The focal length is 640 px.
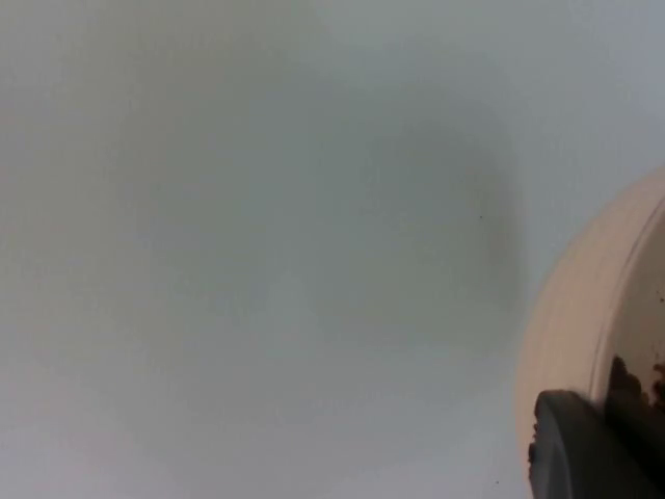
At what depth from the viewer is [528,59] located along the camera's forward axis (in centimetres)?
31.6

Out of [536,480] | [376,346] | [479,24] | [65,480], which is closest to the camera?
[536,480]

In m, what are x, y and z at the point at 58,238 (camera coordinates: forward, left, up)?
(0.247, 0.107, 0.009)

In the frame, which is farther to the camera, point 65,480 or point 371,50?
point 371,50

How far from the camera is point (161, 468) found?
0.827ft

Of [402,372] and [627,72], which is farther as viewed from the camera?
[627,72]

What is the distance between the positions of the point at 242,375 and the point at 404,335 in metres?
0.074

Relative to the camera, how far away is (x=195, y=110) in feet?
0.872

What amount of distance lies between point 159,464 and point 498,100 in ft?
0.733

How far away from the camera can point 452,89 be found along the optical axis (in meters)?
0.303

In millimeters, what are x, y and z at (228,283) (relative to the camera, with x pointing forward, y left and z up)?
(265, 45, -9)

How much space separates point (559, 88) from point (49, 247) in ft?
0.810

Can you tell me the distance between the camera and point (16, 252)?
242 mm

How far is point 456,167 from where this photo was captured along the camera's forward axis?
0.300 meters

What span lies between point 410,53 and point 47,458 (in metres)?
0.229

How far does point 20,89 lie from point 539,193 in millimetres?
232

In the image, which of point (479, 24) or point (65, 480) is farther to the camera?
point (479, 24)

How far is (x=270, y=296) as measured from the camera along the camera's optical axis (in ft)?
0.885

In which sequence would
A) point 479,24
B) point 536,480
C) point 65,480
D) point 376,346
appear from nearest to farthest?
point 536,480, point 65,480, point 376,346, point 479,24

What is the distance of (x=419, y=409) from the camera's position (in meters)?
0.286

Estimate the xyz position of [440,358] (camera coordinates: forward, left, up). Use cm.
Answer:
(29.1, -4.7, -4.4)

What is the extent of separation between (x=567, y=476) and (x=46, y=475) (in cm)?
21.1

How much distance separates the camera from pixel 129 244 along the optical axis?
254 mm
